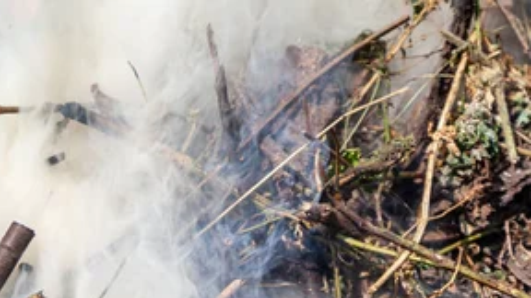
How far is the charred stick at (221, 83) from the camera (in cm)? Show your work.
Endpoints: (209, 23), (238, 157)
True size ≈ 10.8 cm
Apparent size = √((238 − 209)² + (157 − 23)²) = 137 px
Focal length ≈ 3450 px
Distance from the camera = focal length × true size / apparent size = 3450 × 10.8 / 137 = 272.0 cm
